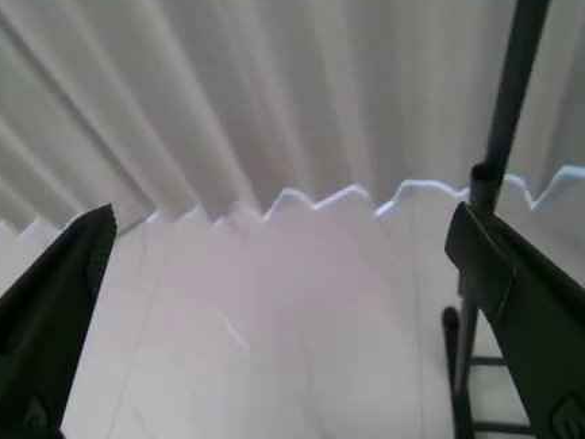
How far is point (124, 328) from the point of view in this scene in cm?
129.9

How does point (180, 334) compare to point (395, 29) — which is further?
point (180, 334)

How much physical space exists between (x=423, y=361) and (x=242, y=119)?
2.496ft

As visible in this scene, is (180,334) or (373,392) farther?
(180,334)

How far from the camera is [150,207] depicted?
1497 mm

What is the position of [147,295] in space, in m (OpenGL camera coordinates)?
(-0.460, -0.242, -1.353)

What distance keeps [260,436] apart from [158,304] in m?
0.515

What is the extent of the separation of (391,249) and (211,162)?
580 mm

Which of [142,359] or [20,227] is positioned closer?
[142,359]

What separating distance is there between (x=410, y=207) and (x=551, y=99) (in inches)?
17.37

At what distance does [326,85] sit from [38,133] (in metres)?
0.826

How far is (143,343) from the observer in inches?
49.32

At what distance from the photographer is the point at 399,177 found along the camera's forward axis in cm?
133.4

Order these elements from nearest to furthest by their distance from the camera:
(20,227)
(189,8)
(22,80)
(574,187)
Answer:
(189,8)
(22,80)
(574,187)
(20,227)

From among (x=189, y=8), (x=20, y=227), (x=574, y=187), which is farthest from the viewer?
(x=20, y=227)

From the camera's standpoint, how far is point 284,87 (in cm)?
108.5

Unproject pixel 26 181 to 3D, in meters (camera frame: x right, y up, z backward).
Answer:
(-0.924, 0.132, -1.436)

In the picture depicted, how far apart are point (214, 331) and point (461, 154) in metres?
0.835

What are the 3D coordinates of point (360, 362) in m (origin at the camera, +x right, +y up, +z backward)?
(0.164, -0.354, -1.095)

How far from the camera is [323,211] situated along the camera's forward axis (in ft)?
4.594

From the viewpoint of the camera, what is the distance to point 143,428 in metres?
1.098

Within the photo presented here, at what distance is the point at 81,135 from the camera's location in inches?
48.56

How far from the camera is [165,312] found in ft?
4.271
